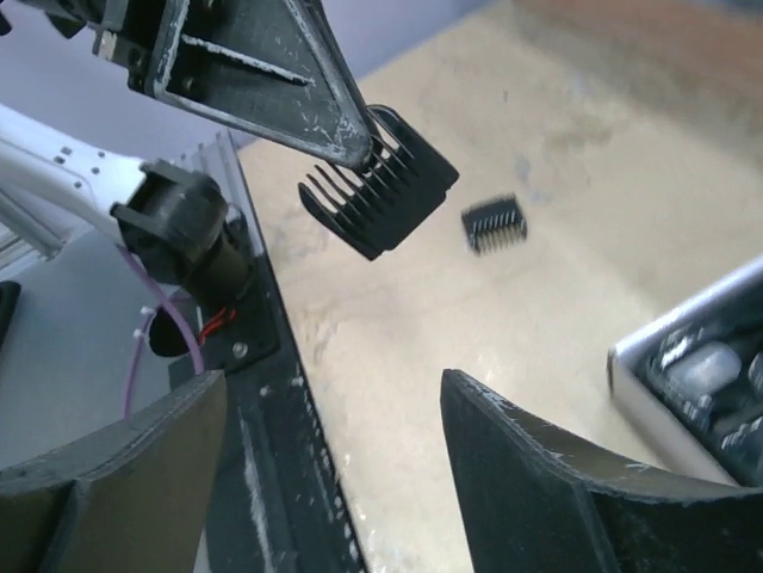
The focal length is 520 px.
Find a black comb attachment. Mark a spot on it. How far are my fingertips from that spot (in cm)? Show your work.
Where the fingertips would meet: pixel (332, 385), depth ≈ 14.8 cm
Black comb attachment: pixel (368, 203), depth ≈ 19.4 cm
Forward = object depth - fingertip depth = 19.4 - 14.8 = 4.6 cm
Right of the fingertips ≈ 1.3 cm
Down from the fingertips ≈ -6.0 cm
Total distance = sqrt(forward^2 + right^2 + down^2) = sqrt(4.6^2 + 1.3^2 + (-6.0)^2) = 7.7 cm
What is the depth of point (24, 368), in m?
0.606
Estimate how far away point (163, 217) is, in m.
0.415
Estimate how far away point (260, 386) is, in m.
0.455
